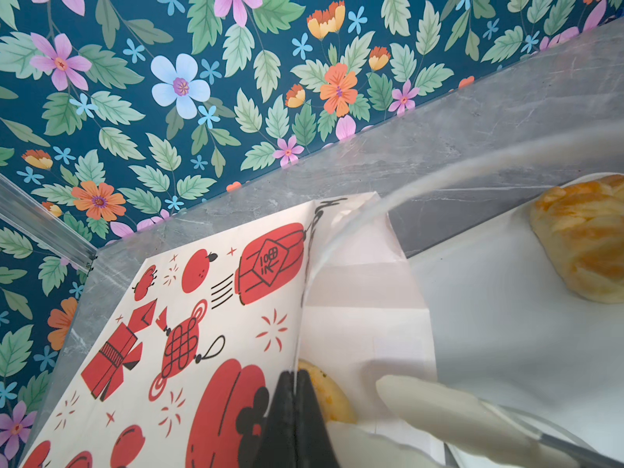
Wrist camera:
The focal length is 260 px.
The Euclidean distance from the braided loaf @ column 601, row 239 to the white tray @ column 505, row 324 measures 3.9 inches.
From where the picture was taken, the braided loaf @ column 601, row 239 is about 9.2 inches away.
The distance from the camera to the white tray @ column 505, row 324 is 9.8 inches.
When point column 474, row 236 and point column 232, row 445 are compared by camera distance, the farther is point column 474, row 236.
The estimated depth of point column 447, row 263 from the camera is 11.8 inches.
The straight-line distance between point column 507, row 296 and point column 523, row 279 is 1.0 inches.
